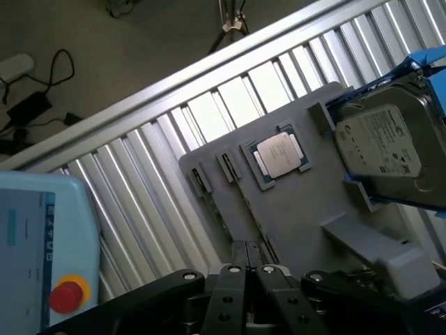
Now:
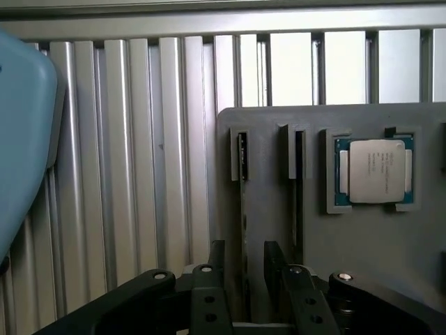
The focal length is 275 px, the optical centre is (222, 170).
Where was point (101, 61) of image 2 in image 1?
[100, 161]
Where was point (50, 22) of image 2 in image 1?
[62, 153]
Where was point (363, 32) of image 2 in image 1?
[239, 76]
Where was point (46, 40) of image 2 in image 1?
[64, 164]
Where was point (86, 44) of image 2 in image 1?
[87, 156]
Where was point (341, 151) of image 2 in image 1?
[254, 152]
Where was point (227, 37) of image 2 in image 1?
[164, 116]
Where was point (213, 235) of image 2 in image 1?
[208, 231]
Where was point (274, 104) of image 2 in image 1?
[207, 141]
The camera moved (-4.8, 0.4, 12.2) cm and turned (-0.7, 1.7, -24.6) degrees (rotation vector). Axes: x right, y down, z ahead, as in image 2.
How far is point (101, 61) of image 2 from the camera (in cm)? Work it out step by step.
In image 1: (100, 161)
Lens distortion: small
Corrected for the turn = (100, 161) rotated by (0.7, -1.7, 24.6) degrees = (106, 105)
Shift in y = 105 - 61 = 44 px
Pixels from centre = 105 - 170 = -65 px
Depth = (focal length · move down - pixels from centre · move ahead) / shift = (275 · 0.4 - (-65) · 12.2) / 44 = (110 - (-793)) / 44 = 903 / 44 = 20.5 cm
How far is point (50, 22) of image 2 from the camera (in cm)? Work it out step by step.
In image 1: (62, 153)
Lens distortion: small
Corrected for the turn = (62, 153) rotated by (0.7, -1.7, 24.6) degrees = (74, 81)
Shift in y = 81 - 22 = 59 px
Pixels from centre = 81 - 170 = -89 px
Depth = (focal length · move down - pixels from centre · move ahead) / shift = (275 · 0.4 - (-89) · 12.2) / 59 = (110 - (-1085.8)) / 59 = 1195.8 / 59 = 20.3 cm
